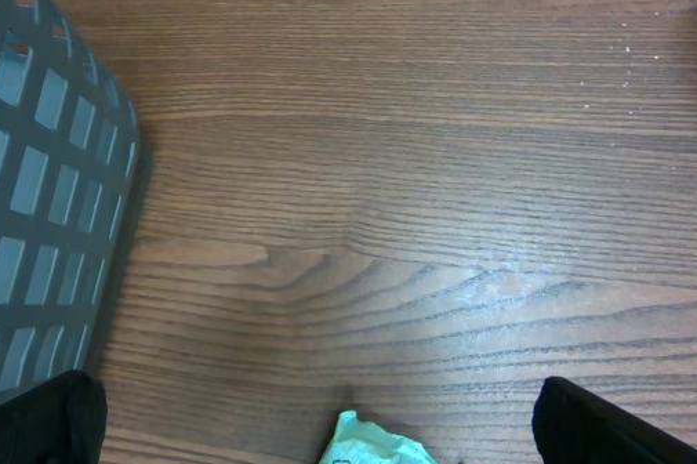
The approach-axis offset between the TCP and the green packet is 88 mm.
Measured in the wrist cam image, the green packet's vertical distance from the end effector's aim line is 133 mm down.
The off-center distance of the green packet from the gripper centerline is 30 mm right.
